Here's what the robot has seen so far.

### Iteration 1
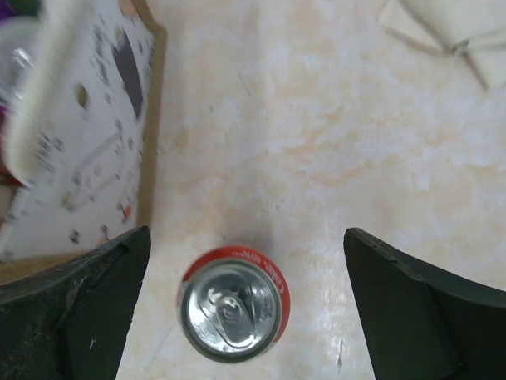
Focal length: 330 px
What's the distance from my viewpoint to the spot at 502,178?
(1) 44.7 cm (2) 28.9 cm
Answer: 2
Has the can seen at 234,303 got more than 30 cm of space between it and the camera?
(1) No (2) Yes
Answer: 1
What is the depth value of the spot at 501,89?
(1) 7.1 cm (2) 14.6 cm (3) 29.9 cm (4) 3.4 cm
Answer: 3

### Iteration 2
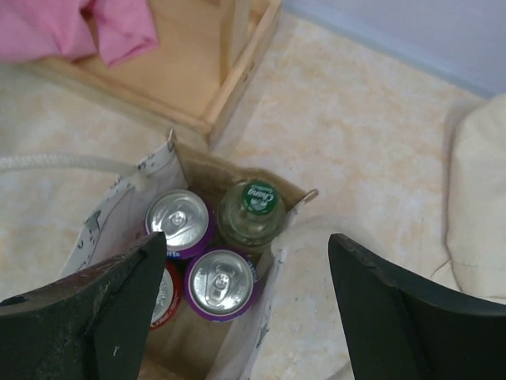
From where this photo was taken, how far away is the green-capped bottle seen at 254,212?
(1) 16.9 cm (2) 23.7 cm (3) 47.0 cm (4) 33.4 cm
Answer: 2
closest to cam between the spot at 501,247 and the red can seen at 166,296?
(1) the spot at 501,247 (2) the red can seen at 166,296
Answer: 2
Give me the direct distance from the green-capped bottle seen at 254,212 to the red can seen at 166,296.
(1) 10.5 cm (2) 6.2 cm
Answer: 1
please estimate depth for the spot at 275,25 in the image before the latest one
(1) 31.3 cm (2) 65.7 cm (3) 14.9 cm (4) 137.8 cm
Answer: 1
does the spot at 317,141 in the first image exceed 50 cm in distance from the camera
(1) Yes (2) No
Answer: 2

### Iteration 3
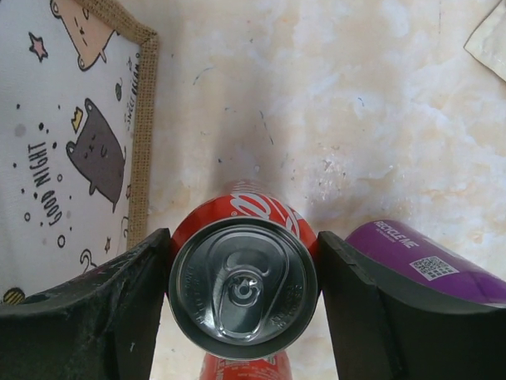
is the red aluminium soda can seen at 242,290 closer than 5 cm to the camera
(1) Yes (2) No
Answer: 2

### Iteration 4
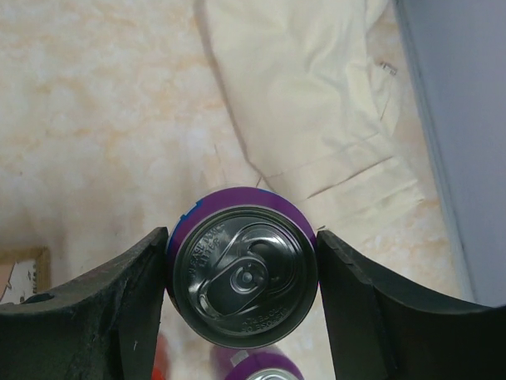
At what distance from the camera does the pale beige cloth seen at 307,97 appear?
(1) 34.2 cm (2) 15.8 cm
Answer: 1
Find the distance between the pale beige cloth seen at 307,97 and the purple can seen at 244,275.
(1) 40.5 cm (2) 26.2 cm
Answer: 2
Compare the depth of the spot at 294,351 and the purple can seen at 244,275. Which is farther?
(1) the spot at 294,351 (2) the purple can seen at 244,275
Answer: 1
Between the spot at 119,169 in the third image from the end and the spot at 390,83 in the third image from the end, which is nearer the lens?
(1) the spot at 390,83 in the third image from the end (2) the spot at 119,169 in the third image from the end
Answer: 2
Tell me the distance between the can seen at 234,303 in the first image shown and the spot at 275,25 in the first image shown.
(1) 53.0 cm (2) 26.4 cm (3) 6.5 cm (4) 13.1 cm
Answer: 2
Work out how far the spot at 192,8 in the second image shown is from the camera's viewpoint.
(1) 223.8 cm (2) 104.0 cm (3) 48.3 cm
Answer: 3
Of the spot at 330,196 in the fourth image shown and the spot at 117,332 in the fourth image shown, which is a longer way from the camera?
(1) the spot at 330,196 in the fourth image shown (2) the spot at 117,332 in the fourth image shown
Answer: 1
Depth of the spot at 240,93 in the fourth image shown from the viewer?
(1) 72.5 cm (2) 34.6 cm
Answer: 2
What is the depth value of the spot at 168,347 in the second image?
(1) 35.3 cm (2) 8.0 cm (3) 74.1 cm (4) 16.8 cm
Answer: 1
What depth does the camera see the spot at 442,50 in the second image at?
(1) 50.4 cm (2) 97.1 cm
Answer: 1
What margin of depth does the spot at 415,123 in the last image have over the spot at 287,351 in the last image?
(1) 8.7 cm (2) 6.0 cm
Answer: 1
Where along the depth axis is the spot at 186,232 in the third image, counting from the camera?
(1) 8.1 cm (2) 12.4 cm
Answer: 2
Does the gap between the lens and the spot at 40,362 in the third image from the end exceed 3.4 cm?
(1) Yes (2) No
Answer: 1
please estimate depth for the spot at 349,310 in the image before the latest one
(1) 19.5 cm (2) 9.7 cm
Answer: 2
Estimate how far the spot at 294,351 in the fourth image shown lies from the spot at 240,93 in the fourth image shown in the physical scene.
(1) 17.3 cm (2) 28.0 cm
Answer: 2
